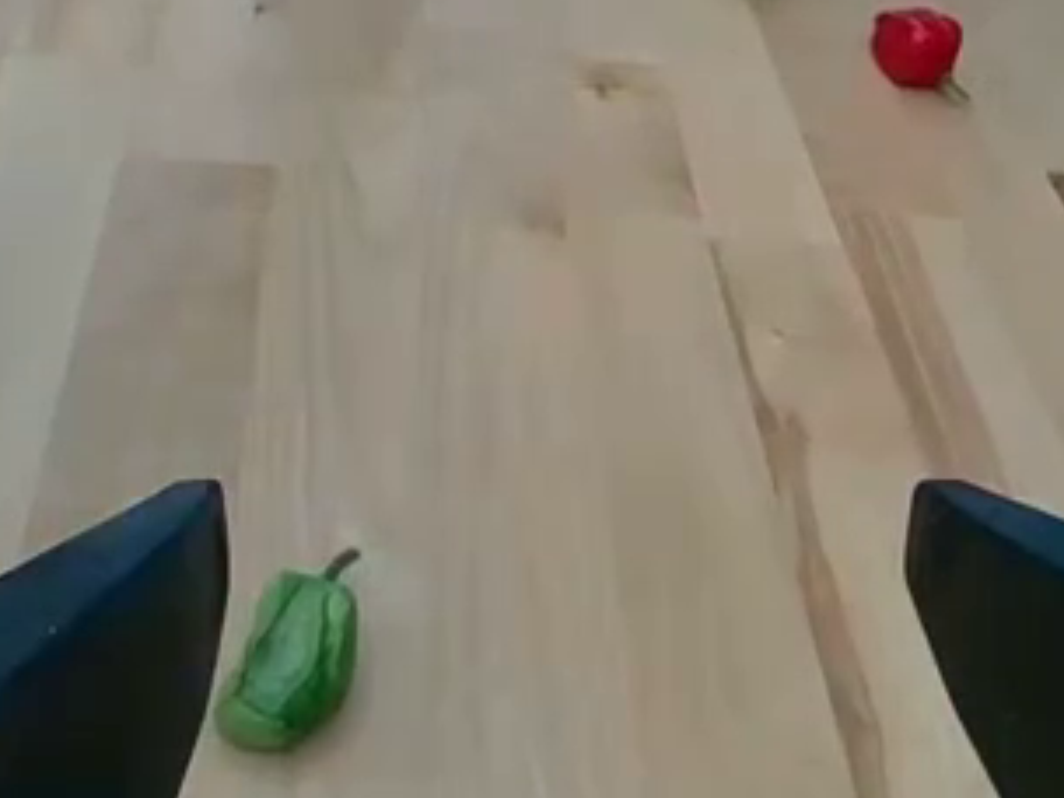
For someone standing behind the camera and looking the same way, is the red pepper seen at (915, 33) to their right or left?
right
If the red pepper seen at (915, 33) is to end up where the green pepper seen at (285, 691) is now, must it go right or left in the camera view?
left
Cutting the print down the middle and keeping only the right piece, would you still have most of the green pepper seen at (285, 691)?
no
